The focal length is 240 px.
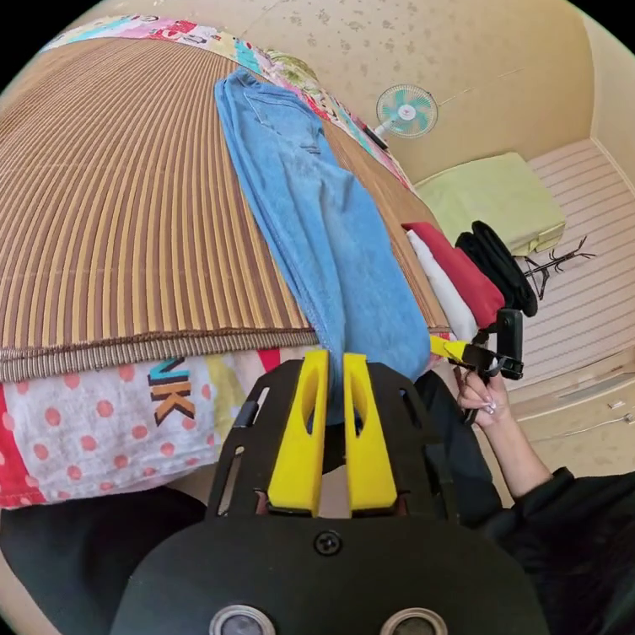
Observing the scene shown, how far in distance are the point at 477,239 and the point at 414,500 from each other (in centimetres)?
95.7

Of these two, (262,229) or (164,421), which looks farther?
(262,229)

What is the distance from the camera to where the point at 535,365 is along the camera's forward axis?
148.6cm

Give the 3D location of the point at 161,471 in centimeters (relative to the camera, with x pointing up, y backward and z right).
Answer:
(-9.1, -11.2, -10.3)

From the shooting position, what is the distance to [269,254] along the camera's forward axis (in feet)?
0.657

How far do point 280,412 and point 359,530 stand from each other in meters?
0.052

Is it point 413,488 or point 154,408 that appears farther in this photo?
point 154,408

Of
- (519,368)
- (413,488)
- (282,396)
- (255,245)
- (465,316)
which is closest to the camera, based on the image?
(413,488)

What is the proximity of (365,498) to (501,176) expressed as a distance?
7.585 ft

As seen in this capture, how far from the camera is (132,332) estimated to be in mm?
105

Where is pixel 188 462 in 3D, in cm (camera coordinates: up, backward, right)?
(-8.9, -12.3, -8.7)

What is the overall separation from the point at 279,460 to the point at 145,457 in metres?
0.103

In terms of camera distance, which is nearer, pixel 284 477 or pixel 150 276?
pixel 284 477

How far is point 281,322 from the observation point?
17.6 centimetres

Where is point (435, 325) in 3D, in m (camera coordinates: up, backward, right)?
(-0.011, -0.450, 0.241)

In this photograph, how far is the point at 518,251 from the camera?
1.499 metres

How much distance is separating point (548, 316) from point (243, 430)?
2411 mm

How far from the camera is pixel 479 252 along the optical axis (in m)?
0.734

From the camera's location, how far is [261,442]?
0.073m

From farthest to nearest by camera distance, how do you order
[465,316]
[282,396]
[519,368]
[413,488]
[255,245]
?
[465,316], [519,368], [255,245], [282,396], [413,488]

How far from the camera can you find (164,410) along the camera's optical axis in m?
0.112

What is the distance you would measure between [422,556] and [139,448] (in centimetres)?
14.5

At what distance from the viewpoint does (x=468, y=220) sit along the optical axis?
5.193 feet
